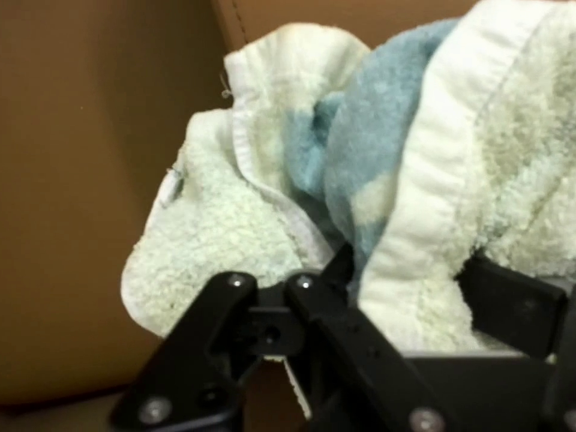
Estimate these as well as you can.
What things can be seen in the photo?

A towel-like cloth, a black gripper with metal screws, and a smooth brown surface with a seam.

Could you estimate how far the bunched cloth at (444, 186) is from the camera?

4.4in

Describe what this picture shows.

A gripper is holding a crumpled, fluffy cloth in front of a smooth brown surface.

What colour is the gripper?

The gripper is black.

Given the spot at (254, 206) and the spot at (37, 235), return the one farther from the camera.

the spot at (37, 235)

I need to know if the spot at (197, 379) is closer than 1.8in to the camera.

nope

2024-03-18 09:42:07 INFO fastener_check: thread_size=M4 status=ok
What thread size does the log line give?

M4

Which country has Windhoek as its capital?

Namibia

